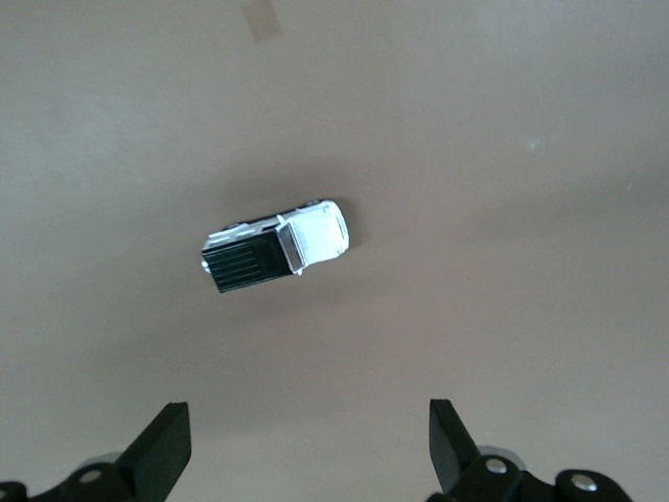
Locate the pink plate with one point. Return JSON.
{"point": null}

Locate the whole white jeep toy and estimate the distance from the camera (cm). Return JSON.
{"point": [277, 250], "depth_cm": 34.2}

